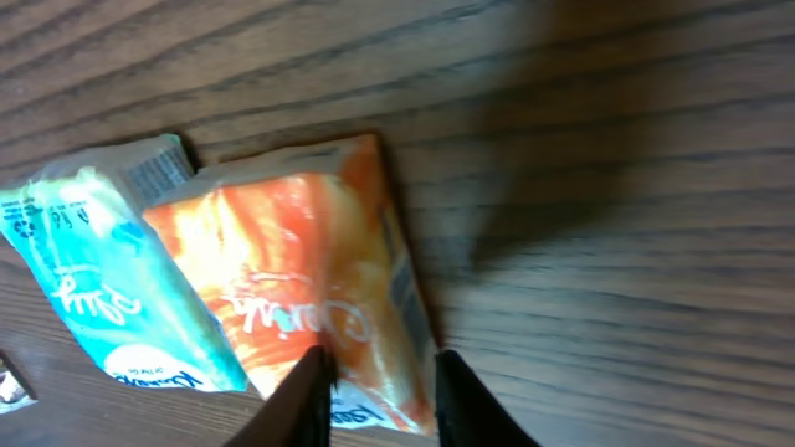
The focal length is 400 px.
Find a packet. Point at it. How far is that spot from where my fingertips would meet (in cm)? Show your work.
Where the fingertips would meet: pixel (393, 369), depth ~ 9.5 cm
Packet: pixel (277, 229), depth ~ 8.1 cm
Forward = object depth - fingertip depth = 8.1 - 9.5 = -1.4 cm
Right of the fingertips ~ -2.3 cm
Down from the fingertips ~ -3.3 cm
Total distance = sqrt(forward**2 + right**2 + down**2) = sqrt((-1.4)**2 + (-2.3)**2 + (-3.3)**2) = 4.3 cm
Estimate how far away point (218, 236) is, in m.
0.085
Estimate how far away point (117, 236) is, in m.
0.091
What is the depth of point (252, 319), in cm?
9.5
